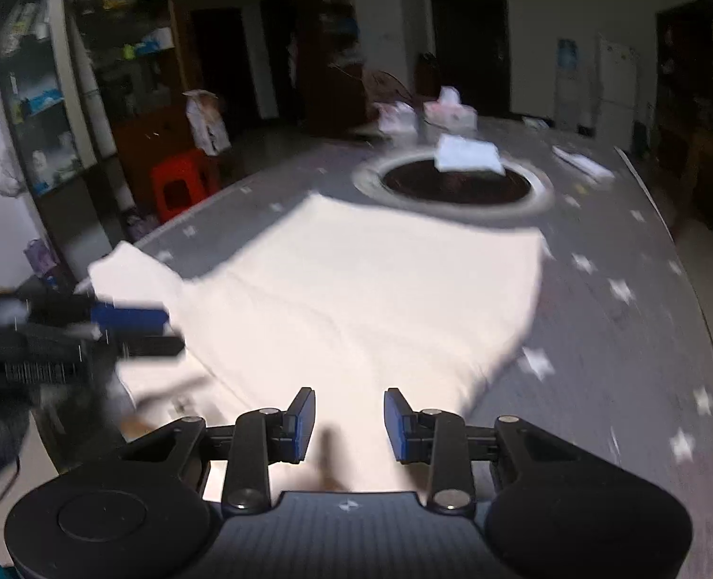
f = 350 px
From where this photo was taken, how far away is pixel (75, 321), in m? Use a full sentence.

In camera coordinates, pixel (75, 321) has a depth of 0.181m.

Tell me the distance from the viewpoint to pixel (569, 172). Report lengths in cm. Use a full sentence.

Pixel (569, 172) lies at roughly 52.1cm from the camera.

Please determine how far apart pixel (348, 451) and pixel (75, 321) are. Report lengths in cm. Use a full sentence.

A straight line from pixel (348, 451) to pixel (75, 321) would be 19.7cm long.

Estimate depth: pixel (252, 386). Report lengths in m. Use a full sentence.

The range from the camera to pixel (252, 386) is 0.212m.

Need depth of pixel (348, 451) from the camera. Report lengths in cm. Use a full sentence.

Pixel (348, 451) is at a depth of 17.1cm.

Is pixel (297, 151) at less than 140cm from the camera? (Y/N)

N

